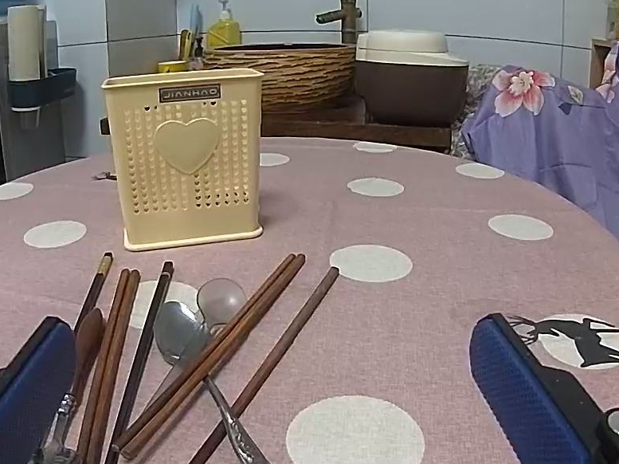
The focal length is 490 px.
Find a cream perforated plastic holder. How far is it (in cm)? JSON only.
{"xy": [186, 163], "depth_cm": 43.1}
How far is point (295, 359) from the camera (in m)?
0.292
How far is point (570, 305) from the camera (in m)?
0.321
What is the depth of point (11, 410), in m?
0.072
